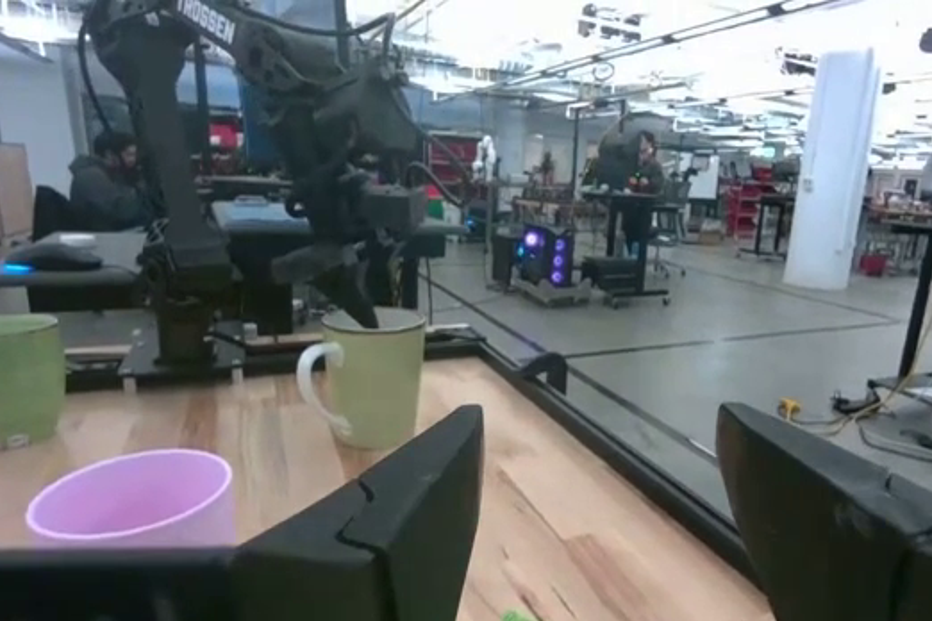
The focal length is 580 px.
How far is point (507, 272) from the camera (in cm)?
539.7
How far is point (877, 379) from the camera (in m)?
3.346
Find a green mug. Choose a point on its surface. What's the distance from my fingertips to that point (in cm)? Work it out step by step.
Where the fingertips would meet: at (600, 423), depth ≈ 10.9 cm
Green mug: at (374, 356), depth ≈ 51.2 cm
Ahead = object depth − fingertip depth = 51.2 − 10.9 = 40.3 cm
Right of the fingertips ≈ -16.0 cm
Down from the fingertips ≈ 0.9 cm
Distance = √(ahead² + right² + down²) = √(40.3² + (-16.0)² + 0.9²) = 43.4 cm
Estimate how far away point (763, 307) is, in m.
5.196
